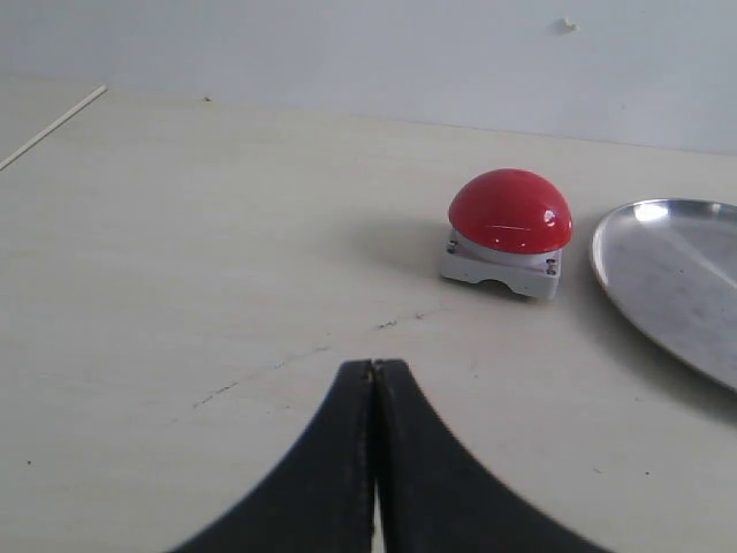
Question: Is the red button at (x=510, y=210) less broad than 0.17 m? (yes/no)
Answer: Yes.

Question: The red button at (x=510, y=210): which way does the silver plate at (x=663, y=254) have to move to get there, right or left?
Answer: Left.

